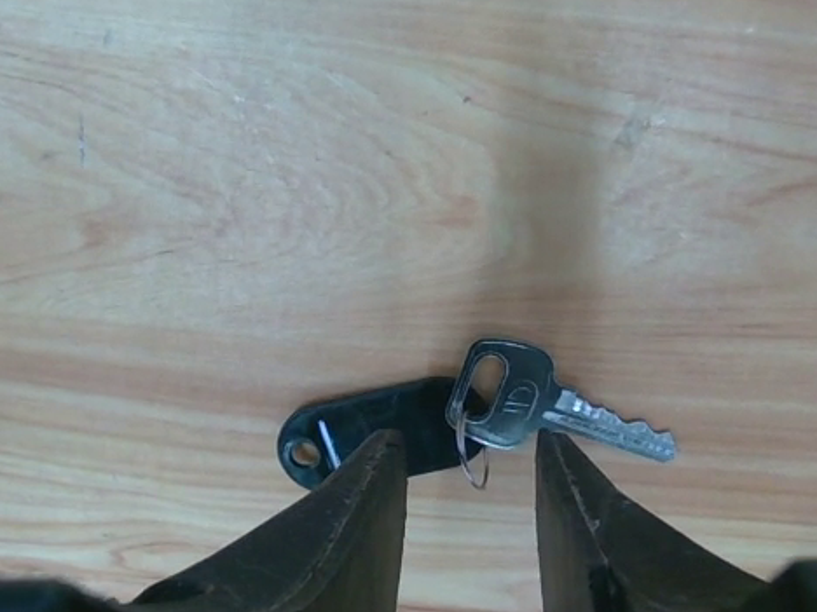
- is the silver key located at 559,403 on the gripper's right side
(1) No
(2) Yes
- (2)
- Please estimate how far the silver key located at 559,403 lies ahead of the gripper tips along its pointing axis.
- 1.7 centimeters.
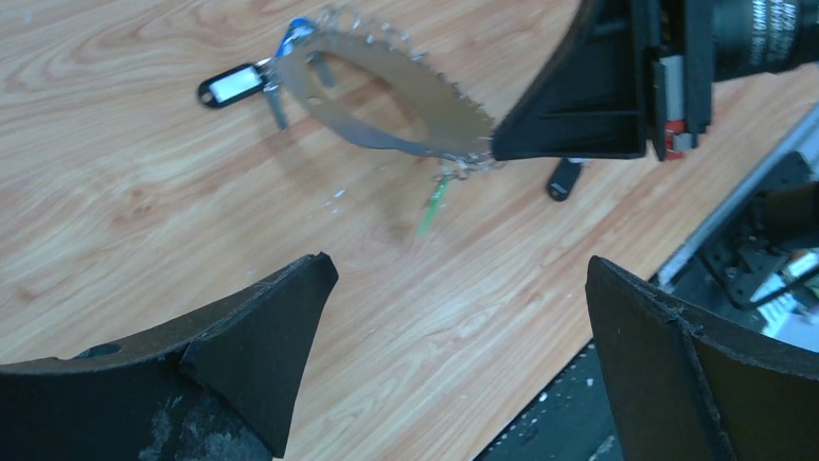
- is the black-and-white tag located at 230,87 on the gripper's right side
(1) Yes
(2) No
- (2)
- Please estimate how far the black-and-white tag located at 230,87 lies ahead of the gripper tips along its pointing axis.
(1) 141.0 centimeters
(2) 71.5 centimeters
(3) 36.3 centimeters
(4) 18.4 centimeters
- (4)
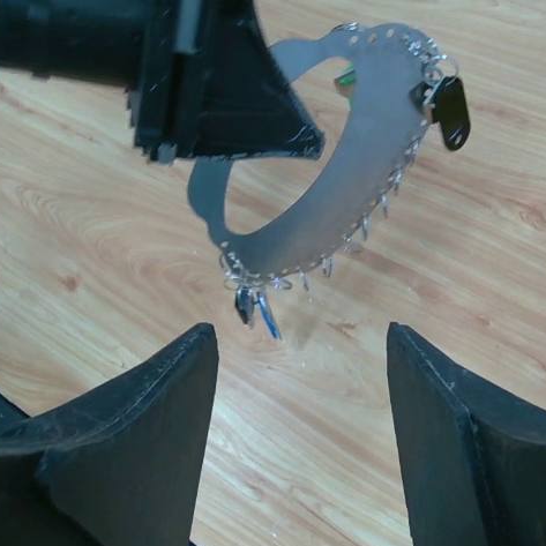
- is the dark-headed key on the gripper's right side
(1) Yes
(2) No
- (1)
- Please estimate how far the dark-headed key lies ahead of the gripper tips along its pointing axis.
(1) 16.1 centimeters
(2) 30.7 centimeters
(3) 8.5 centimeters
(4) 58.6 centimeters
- (1)
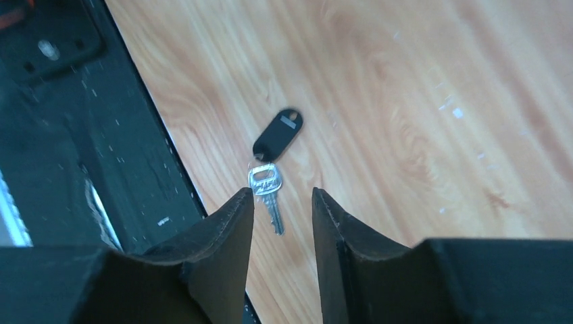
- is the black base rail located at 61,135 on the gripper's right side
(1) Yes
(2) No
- (2)
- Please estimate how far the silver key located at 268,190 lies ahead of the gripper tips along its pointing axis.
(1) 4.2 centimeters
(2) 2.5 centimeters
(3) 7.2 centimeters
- (1)
